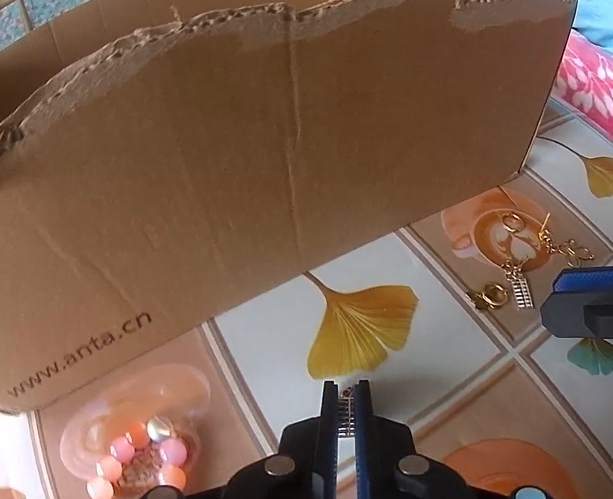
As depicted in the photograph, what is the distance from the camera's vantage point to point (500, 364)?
125 millimetres

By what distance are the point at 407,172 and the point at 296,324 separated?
0.074 m

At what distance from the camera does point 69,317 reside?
0.356 ft

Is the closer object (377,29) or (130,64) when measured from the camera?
(130,64)

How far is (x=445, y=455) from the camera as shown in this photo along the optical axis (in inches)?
4.19

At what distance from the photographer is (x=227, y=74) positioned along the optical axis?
8.3 cm

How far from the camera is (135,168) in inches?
3.49

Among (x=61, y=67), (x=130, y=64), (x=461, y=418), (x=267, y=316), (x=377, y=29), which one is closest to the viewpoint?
(x=130, y=64)

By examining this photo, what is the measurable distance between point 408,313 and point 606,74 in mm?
343

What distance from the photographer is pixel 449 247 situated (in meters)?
0.163

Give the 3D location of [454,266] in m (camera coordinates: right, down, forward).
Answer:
(0.064, 0.006, 0.156)

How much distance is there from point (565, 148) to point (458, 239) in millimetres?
128

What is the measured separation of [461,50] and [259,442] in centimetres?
15.1

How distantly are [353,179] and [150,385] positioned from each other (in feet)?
0.362

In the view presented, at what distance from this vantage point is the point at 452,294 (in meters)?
0.147

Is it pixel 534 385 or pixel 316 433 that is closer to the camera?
pixel 316 433

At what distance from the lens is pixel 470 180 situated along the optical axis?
170mm

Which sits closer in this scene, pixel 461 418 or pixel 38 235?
pixel 38 235

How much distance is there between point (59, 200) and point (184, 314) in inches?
2.81

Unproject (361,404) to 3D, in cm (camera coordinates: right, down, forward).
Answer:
(1.5, 4.3, 9.9)

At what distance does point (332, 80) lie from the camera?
0.323 ft

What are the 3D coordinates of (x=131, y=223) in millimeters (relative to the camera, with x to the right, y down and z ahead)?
(-50, -9, 100)

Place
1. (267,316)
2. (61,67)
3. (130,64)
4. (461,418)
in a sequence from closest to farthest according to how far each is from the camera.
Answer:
(130,64), (461,418), (267,316), (61,67)
